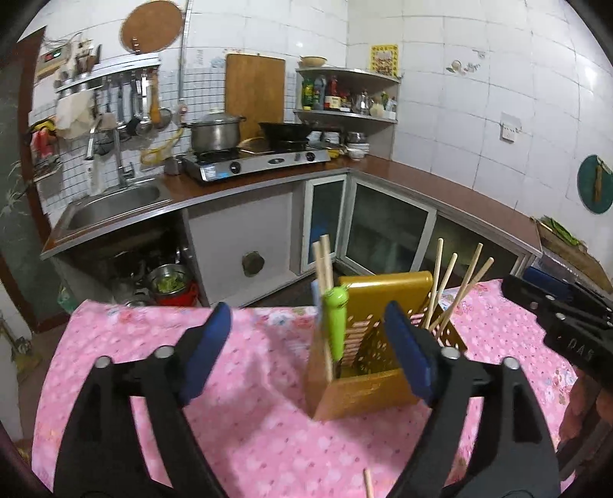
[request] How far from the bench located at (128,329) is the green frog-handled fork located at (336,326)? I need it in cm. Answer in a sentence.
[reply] I'd say 35.0 centimetres.
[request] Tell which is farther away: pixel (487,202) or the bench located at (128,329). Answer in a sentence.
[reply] Pixel (487,202) is further away.
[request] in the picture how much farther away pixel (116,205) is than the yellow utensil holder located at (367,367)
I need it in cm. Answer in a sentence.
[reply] My estimate is 44.8 centimetres.
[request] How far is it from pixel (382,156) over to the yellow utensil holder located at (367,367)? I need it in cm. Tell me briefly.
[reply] Around 172.6 centimetres.
